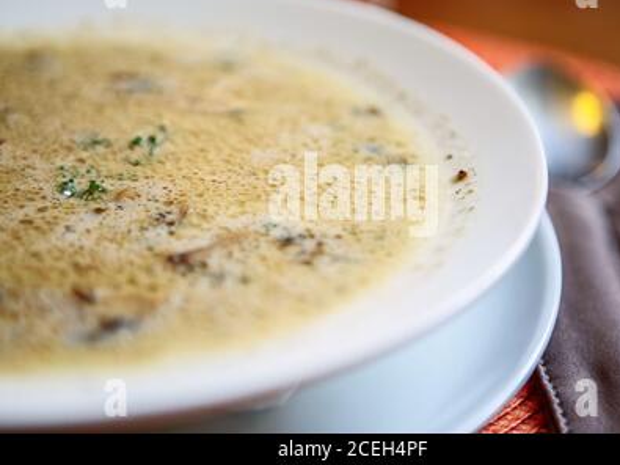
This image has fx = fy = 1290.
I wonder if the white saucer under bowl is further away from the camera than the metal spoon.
no
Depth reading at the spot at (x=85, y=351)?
375 mm
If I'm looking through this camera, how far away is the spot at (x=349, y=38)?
545 mm
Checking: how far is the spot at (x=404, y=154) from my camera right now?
480 mm
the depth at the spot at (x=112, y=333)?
381 mm
